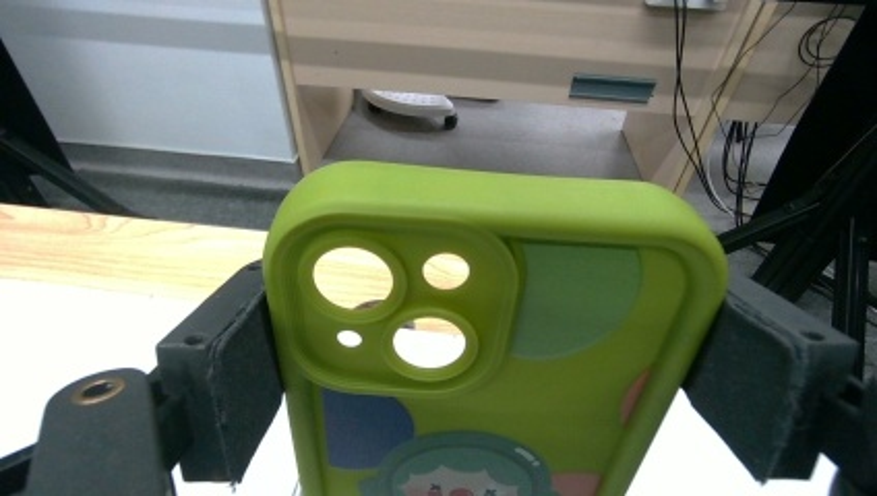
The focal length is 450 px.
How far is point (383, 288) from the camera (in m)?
0.334
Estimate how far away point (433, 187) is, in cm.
7.1
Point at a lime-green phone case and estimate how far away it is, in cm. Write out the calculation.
Position in the image: (482, 385)
Edges: (276, 328), (706, 328)
Apparent size = 706 - 276 = 430 px
True size ~ 7.4 cm
Depth = focal length * true size / apparent size = 450 * 7.4 / 430 = 7.7 cm
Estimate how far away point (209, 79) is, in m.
1.293
